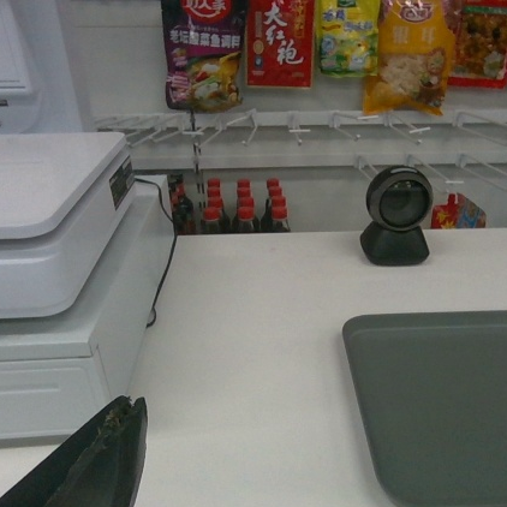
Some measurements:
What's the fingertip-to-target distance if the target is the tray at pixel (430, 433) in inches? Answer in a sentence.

From the end effector fingertips to the tray at pixel (430, 433) it is 13.5 in.

